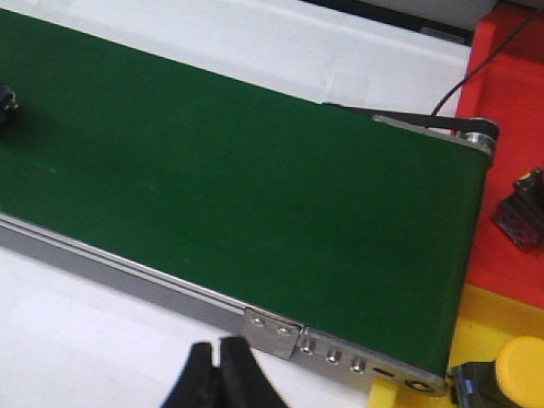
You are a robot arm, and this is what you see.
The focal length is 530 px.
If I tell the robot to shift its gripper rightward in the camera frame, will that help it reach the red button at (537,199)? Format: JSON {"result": "yes"}
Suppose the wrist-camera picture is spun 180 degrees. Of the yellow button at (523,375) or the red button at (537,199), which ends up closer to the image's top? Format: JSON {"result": "the yellow button"}
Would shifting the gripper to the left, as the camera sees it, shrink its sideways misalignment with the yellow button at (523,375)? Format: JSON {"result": "no"}
